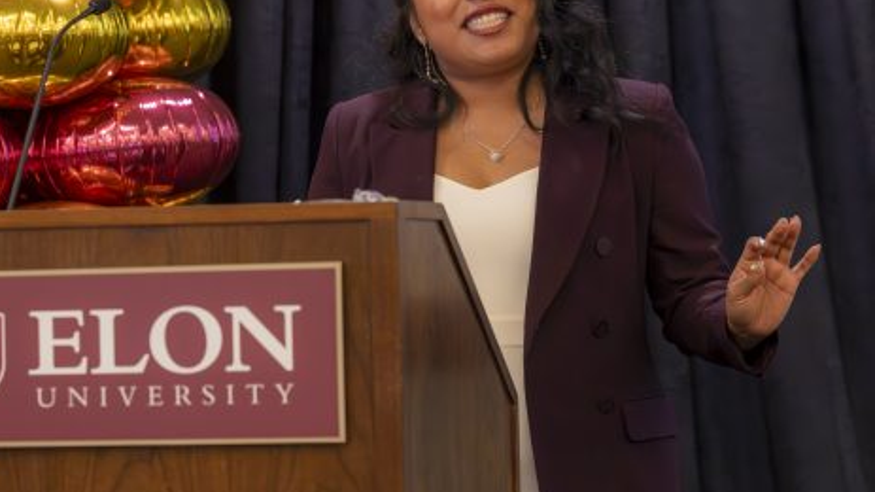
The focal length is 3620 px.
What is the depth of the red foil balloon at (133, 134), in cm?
681.3
